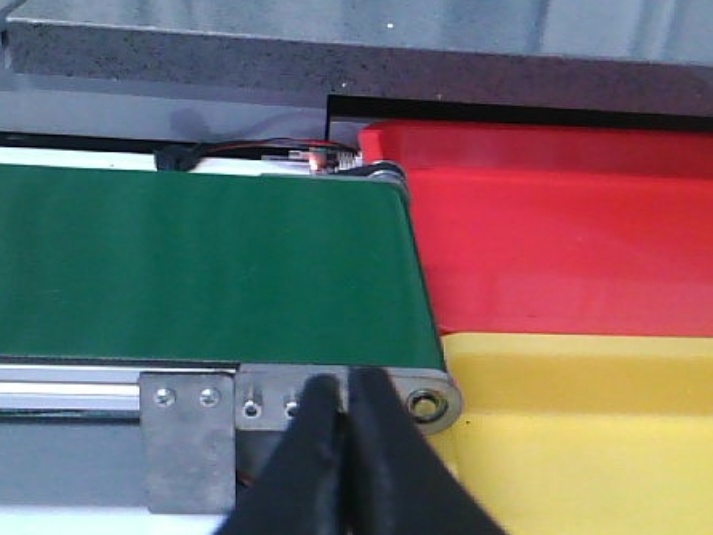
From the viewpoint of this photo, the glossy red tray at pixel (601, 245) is 0.519 meters away.
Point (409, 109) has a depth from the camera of 0.585 meters.
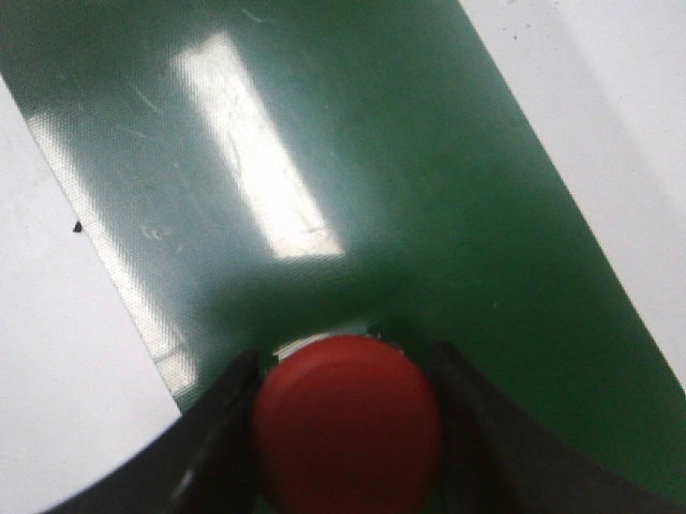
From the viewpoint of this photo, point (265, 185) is 0.177 meters away.
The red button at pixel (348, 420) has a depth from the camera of 0.094 meters.
